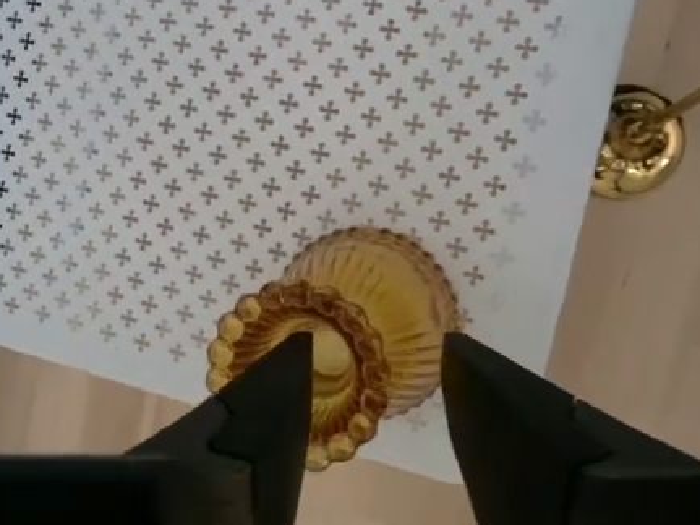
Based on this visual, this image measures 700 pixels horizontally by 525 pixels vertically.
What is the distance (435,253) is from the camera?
18.8cm

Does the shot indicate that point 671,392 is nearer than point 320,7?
No

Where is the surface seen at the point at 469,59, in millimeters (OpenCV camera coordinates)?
(42, -71, 185)

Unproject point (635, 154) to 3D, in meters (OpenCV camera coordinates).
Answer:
(0.167, -0.063, 0.314)

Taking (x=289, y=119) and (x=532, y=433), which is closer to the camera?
(x=532, y=433)

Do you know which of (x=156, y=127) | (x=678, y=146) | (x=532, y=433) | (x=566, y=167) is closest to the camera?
(x=532, y=433)

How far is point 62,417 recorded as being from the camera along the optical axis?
1.263 ft

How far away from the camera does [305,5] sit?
195mm

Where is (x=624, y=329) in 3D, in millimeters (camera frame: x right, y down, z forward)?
(164, 40, 320)

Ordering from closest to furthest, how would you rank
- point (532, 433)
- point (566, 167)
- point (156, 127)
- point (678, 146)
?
1. point (532, 433)
2. point (566, 167)
3. point (156, 127)
4. point (678, 146)

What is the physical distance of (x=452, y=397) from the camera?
0.323 feet

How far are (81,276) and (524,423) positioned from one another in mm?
196

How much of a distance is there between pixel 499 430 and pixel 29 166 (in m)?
0.219

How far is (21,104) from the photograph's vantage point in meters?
0.216

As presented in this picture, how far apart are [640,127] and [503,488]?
299mm

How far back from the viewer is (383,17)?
190 millimetres

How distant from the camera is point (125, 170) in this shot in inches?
8.20

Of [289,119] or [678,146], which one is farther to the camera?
[678,146]

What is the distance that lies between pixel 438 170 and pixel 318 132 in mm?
47

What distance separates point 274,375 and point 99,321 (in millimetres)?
158

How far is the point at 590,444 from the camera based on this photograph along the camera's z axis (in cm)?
6.3

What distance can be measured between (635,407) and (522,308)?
19.0 centimetres

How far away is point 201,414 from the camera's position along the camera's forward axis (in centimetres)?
6.8
